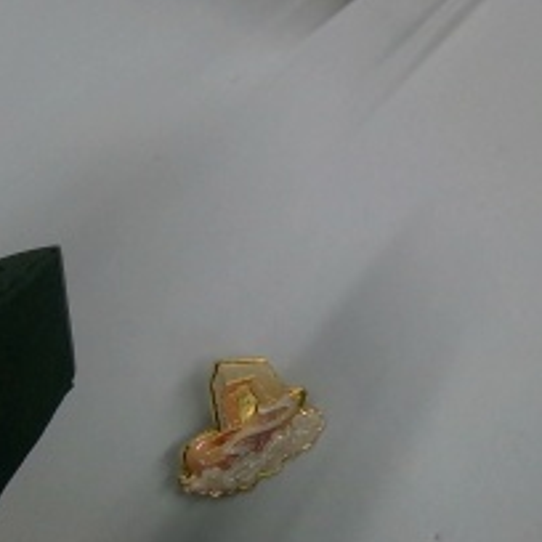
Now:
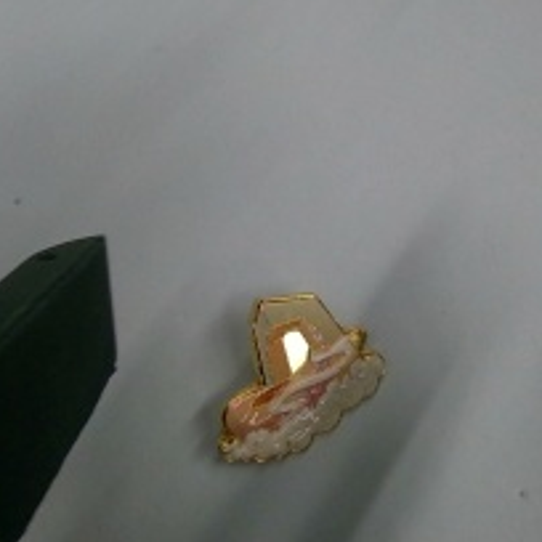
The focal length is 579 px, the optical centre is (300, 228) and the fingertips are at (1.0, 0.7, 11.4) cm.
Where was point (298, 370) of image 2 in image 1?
[247, 420]
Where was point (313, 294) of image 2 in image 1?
[263, 358]
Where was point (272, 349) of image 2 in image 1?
[226, 402]
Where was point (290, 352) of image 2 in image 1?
[241, 405]
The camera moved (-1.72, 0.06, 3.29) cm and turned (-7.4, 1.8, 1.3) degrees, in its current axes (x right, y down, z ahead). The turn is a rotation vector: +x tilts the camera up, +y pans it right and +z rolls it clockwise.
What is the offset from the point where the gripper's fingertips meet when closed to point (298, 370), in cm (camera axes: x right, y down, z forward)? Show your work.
In image 1: (247, 420)
Lens distortion: small
Without the rotation = (247, 420) rotated by (7.4, -1.8, -1.3) degrees = (234, 342)
Shift in x = 234 - 298 = -64 px
Pixels from centre = 234 - 300 = -66 px
Depth = (focal length * move right - pixels from centre * move ahead) / shift = (579 * (-1.72) - (-66) * 3.29) / (-64) = (-995.88 - (-217.14)) / (-64) = -778.74 / (-64) = 12.2 cm
Right of the camera = (x - centre x) * depth / focal length = (298 - 300) * 12.2 / 579 = 0.0 cm
Down from the camera = (y - centre y) * depth / focal length = (370 - 228) * 12.2 / 579 = 3.0 cm
Offset = (right, down, depth) - fingertips = (0.0, 3.0, 12.2) - (1.0, 0.7, 11.4) = (-1.0, 2.3, 0.8) cm
Would closing now pinch that exact spot? no
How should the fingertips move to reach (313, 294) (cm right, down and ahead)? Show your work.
In image 1: (263, 358)
Lens distortion: small
Without the rotation = (263, 358) rotated by (7.4, -1.8, -1.3) degrees = (248, 282)
Shift in x = 248 - 313 = -65 px
Pixels from centre = 248 - 300 = -52 px
Depth = (focal length * move right - pixels from centre * move ahead) / shift = (579 * (-1.72) - (-52) * 3.29) / (-65) = (-995.88 - (-171.08)) / (-65) = -824.8 / (-65) = 12.7 cm
Right of the camera = (x - centre x) * depth / focal length = (313 - 300) * 12.7 / 579 = 0.3 cm
Down from the camera = (y - centre y) * depth / focal length = (294 - 228) * 12.7 / 579 = 1.4 cm
Offset = (right, down, depth) - fingertips = (0.3, 1.4, 12.7) - (1.0, 0.7, 11.4) = (-0.7, 0.7, 1.3) cm
Would closing now pinch that exact spot? maybe
